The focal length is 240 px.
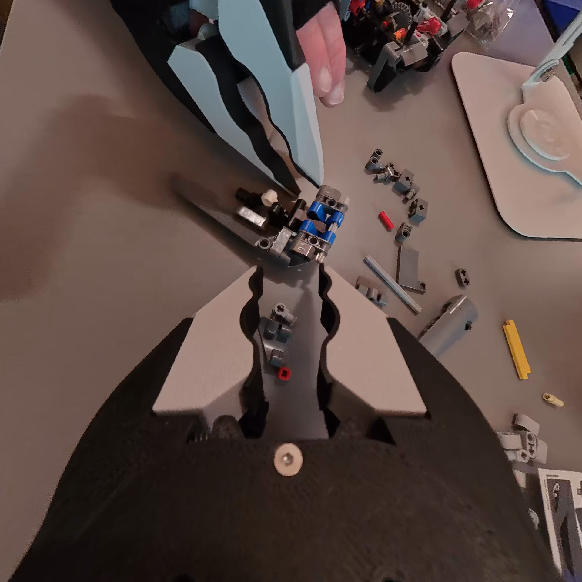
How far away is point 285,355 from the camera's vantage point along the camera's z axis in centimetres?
15.3

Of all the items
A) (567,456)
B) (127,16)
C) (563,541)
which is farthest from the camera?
(567,456)

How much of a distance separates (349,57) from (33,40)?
0.252 metres

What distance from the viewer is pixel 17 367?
123 mm

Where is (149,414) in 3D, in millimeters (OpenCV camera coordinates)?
(-35, 31, 61)

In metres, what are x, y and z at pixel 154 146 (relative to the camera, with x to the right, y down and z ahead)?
(-0.095, -0.101, 0.170)

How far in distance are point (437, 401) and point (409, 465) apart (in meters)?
0.023

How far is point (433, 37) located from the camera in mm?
220

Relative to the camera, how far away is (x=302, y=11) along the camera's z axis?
0.114 m

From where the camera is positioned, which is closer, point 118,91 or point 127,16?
point 127,16

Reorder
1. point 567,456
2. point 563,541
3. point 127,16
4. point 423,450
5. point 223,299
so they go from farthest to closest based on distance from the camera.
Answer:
point 567,456 → point 563,541 → point 127,16 → point 223,299 → point 423,450

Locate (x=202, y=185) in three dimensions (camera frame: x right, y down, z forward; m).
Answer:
(-0.061, -0.074, 0.170)

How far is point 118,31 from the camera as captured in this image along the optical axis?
0.188m

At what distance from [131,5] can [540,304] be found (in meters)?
0.338

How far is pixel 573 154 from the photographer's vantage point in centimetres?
26.1

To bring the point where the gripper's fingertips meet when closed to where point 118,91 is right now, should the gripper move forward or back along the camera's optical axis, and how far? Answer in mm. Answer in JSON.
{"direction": "forward", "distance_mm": 23}

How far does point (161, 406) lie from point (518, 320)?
25.6 centimetres

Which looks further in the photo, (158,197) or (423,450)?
(158,197)

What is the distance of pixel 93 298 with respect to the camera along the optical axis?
0.138m

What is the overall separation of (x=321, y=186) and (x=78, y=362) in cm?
17.5

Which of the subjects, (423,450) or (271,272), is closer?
(423,450)

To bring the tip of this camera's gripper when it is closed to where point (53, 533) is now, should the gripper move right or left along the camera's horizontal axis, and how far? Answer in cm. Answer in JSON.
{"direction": "left", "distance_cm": 4.2}

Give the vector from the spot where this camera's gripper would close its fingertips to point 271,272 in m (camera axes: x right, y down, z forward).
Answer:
(-0.014, 0.002, 0.012)

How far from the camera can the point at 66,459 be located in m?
0.118

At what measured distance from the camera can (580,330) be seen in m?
0.208

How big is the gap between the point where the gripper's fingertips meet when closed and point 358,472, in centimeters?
11.7

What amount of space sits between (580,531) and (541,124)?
347mm
